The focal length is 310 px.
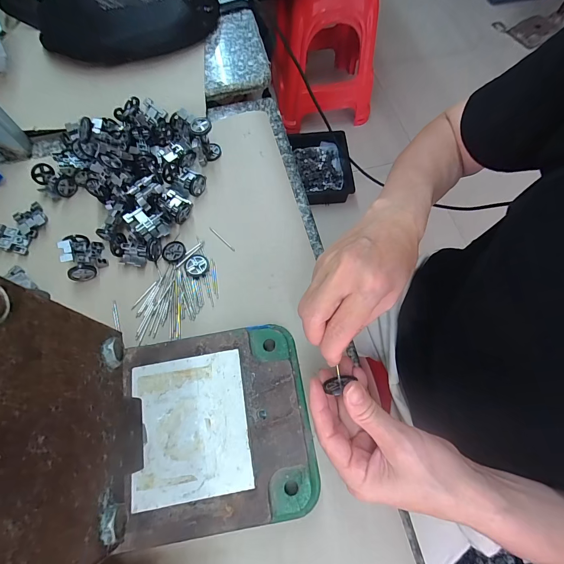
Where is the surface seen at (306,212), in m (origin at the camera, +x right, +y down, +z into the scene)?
(0.030, -0.088, 0.390)

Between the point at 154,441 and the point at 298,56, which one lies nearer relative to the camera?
the point at 154,441

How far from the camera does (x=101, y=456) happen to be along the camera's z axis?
0.340 feet

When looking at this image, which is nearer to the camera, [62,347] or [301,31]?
[62,347]

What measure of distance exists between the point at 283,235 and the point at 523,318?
0.254 m

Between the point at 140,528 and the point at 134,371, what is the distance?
0.116m

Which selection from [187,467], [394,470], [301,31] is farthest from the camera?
[301,31]

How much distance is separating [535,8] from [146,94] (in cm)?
205.8

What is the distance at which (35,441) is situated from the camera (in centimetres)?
7.9

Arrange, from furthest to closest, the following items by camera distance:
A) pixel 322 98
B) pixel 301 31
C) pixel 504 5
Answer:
1. pixel 504 5
2. pixel 322 98
3. pixel 301 31

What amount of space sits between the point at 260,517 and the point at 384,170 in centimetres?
129.4

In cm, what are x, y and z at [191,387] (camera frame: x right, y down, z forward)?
(-7.7, 8.9, 26.4)

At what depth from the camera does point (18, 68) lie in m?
0.483

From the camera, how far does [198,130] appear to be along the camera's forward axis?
0.383 meters

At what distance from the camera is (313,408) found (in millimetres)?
235

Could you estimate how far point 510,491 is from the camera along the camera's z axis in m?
0.218

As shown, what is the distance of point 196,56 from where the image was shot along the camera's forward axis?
467 mm

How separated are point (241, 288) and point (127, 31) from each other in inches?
16.88

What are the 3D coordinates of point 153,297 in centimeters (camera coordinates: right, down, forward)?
(-14.5, 1.7, 35.1)

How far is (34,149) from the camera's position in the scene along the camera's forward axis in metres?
0.442

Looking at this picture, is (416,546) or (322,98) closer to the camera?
(416,546)

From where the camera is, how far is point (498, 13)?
158.6cm

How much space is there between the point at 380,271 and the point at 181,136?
1.162 feet
